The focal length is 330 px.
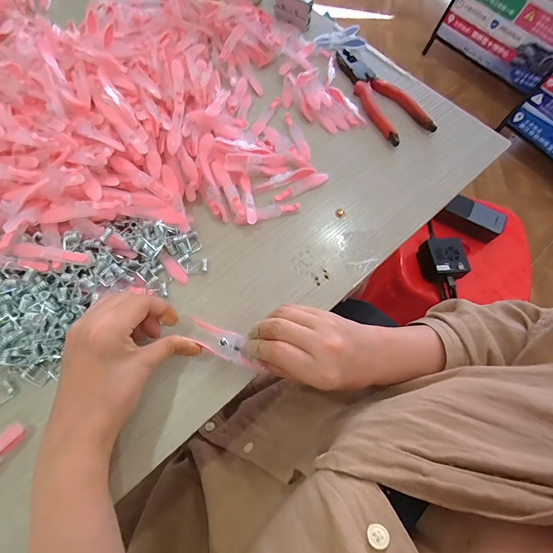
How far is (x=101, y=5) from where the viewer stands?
1.576 ft

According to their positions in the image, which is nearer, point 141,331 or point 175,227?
point 141,331

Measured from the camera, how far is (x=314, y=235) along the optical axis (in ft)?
1.19

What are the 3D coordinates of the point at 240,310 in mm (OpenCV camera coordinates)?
(-36, 34, 330)

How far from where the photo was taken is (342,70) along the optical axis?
458mm

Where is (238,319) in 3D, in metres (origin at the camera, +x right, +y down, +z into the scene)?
(-0.038, 0.043, 0.327)

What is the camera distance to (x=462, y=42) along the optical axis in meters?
1.51

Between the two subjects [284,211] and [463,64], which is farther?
[463,64]

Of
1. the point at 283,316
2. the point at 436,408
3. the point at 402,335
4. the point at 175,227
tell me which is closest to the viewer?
the point at 436,408

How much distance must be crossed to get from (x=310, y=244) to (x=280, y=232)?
36mm

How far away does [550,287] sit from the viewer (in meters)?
1.21

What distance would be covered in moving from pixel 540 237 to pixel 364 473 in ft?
4.85

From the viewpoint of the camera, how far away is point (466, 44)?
1502 millimetres

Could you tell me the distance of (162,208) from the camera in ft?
1.12

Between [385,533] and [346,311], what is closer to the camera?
[385,533]

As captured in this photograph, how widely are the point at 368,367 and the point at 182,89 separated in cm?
37.5

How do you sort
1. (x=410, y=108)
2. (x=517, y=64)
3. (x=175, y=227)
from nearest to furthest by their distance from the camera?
(x=175, y=227)
(x=410, y=108)
(x=517, y=64)

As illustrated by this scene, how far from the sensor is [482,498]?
0.17 m

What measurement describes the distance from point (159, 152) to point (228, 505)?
372 mm

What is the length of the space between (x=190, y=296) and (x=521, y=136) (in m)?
1.61

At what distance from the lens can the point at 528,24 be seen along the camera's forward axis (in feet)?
4.46

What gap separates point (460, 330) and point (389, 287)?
379 millimetres

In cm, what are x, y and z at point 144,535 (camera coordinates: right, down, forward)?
(-13.7, 26.8, 34.1)
